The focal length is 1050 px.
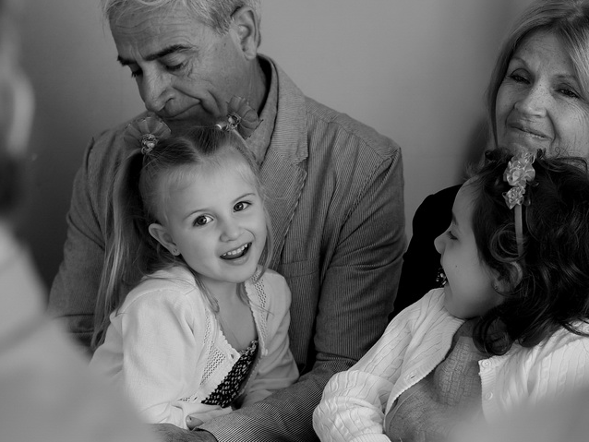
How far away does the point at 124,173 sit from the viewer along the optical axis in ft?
7.63

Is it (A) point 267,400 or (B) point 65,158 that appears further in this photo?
(B) point 65,158

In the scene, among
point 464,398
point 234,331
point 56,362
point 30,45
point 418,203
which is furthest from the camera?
point 418,203

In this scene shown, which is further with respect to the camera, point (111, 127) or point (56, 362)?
point (111, 127)

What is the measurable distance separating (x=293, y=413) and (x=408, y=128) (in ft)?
4.89

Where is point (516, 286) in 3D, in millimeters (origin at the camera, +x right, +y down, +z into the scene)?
(395, 117, 1884)

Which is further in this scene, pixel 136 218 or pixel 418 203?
pixel 418 203

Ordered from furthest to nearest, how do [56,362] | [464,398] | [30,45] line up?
[30,45], [464,398], [56,362]

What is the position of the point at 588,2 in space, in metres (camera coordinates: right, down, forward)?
(0.62, -0.46, 2.28)

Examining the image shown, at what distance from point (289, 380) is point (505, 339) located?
635 millimetres

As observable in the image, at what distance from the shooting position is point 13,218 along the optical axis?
69 cm

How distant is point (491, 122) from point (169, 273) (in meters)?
0.82

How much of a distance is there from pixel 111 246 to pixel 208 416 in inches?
17.5

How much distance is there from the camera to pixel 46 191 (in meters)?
2.97

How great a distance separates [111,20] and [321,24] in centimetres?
97

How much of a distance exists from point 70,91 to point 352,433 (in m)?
1.46

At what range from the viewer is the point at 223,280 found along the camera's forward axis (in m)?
2.28

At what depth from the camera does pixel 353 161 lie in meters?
2.47

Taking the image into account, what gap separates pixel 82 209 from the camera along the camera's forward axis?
2.61 m

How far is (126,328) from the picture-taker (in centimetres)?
217

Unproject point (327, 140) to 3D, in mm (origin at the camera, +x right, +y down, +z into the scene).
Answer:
(77, -190, 2509)

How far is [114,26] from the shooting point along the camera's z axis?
7.88ft

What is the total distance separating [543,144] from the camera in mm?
2210
